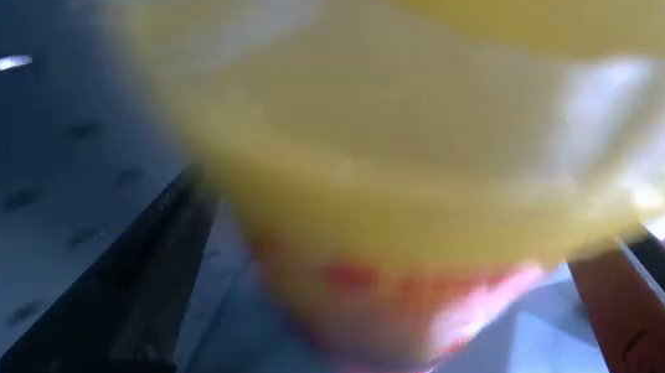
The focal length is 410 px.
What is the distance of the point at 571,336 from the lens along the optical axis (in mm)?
210

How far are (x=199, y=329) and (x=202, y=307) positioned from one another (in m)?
0.011

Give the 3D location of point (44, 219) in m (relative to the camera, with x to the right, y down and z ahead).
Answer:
(-0.075, 0.009, 0.110)

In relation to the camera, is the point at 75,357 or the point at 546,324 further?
the point at 546,324

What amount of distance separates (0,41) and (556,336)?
0.815ft

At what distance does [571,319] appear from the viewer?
0.706ft

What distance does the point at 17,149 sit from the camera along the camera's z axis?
0.324ft

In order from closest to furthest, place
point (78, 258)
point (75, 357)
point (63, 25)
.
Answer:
point (75, 357)
point (63, 25)
point (78, 258)

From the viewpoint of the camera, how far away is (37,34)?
9.6cm

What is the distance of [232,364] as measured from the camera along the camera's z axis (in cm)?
20.6

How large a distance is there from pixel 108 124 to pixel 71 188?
0.067ft

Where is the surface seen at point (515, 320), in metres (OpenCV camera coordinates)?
(0.098, 0.072, 0.215)

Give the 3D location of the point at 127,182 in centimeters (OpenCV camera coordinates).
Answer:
(-6.5, -0.1, 13.2)

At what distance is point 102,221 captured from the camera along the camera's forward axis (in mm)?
128

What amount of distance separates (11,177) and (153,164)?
0.044 meters

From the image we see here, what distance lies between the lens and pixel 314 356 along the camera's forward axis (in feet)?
0.693

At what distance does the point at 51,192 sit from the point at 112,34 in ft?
0.147

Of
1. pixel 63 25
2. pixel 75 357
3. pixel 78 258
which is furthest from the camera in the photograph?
pixel 78 258

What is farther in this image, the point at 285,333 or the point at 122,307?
the point at 285,333

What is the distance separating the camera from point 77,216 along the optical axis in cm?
11.9

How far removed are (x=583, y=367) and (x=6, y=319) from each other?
0.781ft

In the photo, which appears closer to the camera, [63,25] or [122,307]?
[122,307]

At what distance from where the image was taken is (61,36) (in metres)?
0.101
